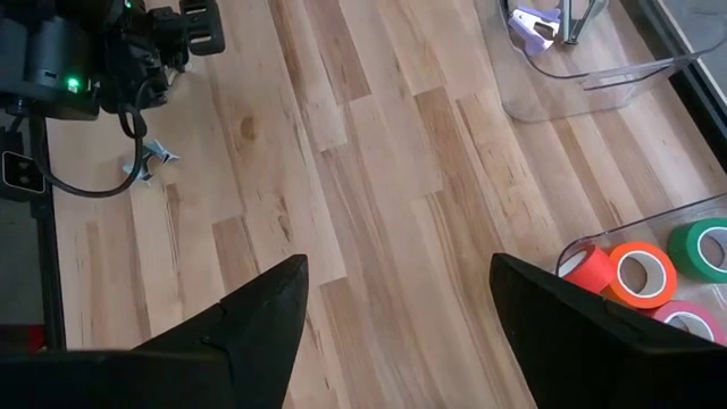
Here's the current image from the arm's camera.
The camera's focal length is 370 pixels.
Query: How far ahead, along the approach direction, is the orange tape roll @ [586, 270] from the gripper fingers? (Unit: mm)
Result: 177 mm.
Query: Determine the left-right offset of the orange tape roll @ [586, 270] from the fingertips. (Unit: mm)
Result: Right by 174 mm.
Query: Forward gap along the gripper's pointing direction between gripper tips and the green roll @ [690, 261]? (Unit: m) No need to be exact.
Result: 0.20 m.
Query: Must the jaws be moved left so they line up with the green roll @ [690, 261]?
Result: No.
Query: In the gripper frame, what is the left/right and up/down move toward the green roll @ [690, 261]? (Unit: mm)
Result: Right by 288 mm, down by 114 mm.
